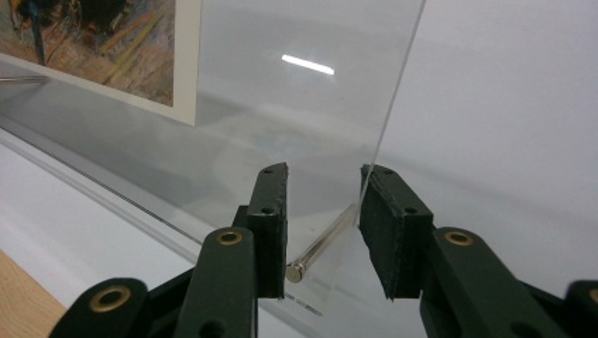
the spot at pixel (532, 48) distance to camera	24 centimeters
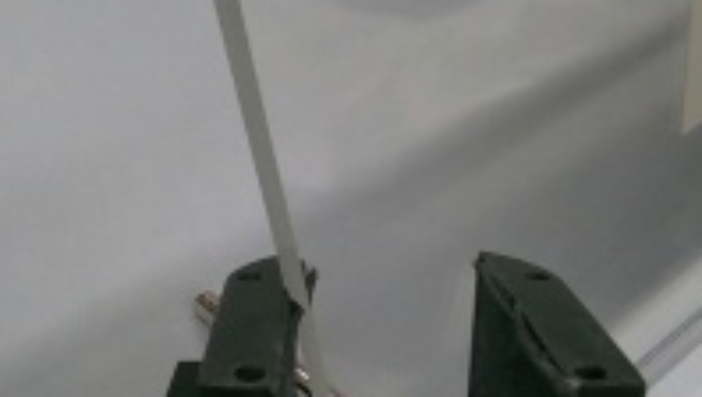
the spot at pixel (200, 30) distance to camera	22 centimeters
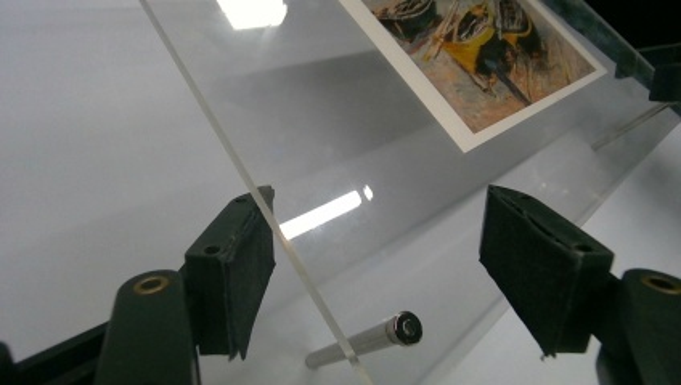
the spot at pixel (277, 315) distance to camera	14 centimeters
